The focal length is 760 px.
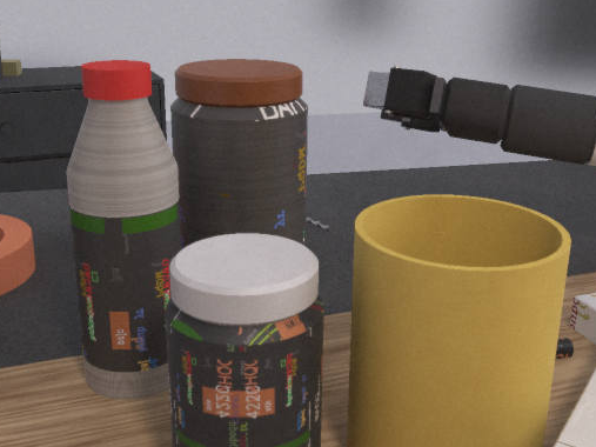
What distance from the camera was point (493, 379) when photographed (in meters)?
0.27

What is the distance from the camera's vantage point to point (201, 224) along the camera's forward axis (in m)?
0.39

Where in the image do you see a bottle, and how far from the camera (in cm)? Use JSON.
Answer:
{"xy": [122, 231], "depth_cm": 33.9}

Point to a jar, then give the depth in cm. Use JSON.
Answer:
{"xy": [245, 361], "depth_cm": 26.8}

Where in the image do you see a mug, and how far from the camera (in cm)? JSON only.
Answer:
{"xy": [453, 340], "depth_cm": 26.5}

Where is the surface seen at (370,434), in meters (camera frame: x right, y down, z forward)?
(0.029, 0.083, 0.299)

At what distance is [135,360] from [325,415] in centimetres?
9.3

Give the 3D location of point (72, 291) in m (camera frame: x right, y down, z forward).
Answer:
(-0.144, 0.043, 0.488)

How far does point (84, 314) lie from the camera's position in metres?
0.36

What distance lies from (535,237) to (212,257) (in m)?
0.13

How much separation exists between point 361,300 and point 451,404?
0.05 m

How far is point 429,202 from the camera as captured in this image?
12.98 inches

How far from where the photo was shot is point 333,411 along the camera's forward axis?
0.36 metres

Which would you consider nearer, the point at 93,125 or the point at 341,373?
the point at 93,125

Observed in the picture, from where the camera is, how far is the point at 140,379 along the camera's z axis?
367mm

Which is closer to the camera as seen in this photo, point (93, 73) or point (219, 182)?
point (93, 73)

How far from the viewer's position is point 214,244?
301 mm

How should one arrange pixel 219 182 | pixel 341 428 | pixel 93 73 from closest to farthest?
1. pixel 93 73
2. pixel 341 428
3. pixel 219 182

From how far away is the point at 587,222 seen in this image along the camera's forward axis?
615mm

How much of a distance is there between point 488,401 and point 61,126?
1570 mm
